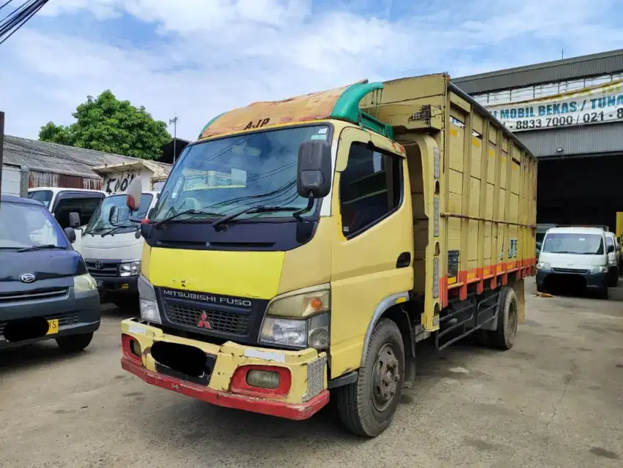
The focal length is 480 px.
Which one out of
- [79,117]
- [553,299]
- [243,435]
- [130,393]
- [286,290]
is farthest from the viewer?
[79,117]

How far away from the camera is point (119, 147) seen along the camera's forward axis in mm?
24828

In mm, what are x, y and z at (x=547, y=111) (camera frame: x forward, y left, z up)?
(16922, -8337, 4330)

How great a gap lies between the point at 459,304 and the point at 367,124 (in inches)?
95.8

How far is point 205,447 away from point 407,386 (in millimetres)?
1828

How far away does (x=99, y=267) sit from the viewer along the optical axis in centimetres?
784

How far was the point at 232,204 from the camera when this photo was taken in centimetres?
338

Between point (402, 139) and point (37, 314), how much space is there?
4.02 metres

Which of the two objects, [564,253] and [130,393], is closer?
[130,393]

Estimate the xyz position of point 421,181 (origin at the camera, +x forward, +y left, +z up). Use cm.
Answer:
(414, -95, 45)

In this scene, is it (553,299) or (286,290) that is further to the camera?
(553,299)

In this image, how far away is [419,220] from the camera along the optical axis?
4160 mm

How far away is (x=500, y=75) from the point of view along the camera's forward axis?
18766 millimetres

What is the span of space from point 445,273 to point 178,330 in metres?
2.41

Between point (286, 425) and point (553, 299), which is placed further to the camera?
point (553, 299)

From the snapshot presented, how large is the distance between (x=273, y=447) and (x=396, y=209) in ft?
6.60

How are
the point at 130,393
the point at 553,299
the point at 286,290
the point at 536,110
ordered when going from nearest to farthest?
the point at 286,290 < the point at 130,393 < the point at 553,299 < the point at 536,110

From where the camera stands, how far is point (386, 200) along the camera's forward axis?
377 cm

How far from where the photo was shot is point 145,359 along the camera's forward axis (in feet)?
11.2

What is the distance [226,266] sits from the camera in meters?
3.11

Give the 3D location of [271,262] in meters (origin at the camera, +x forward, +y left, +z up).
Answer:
(2.96, 0.25, -0.17)

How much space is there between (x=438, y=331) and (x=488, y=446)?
4.33 feet

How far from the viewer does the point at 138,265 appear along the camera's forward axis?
7.70 metres
